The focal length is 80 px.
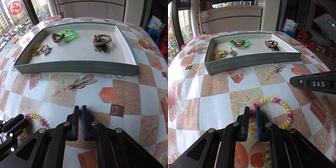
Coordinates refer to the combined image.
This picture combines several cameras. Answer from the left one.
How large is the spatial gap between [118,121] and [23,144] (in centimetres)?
13.5

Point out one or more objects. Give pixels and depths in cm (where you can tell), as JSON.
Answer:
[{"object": "yellow cord", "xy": [37, 49]}, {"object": "silver pendant", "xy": [46, 51], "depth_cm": 19.5}, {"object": "grey-green tray", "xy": [76, 67], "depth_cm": 14.7}, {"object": "beige rabbit-shaped hair clip", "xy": [83, 82], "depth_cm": 15.0}, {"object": "brown coil tie", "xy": [57, 37]}, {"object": "green bangle", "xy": [68, 35]}]

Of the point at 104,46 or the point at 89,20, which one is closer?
the point at 104,46

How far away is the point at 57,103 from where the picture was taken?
13.4cm

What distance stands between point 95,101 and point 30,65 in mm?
153

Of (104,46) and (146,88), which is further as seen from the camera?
(104,46)

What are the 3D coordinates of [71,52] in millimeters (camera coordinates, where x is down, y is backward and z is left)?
(-77, -186, 29)

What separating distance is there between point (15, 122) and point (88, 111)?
0.461 feet

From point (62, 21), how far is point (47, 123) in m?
0.485

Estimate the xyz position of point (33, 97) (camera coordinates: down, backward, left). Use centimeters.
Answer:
(2.8, -14.1, 10.6)

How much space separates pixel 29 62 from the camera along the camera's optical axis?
19.2 centimetres

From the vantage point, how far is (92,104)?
0.431 feet

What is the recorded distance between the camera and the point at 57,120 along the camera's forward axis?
12.0 cm

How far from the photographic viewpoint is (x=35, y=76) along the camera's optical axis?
0.166m

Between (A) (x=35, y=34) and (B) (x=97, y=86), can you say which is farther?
(A) (x=35, y=34)

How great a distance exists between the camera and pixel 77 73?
0.529 ft

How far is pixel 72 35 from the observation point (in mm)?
206

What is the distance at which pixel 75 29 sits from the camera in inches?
9.94
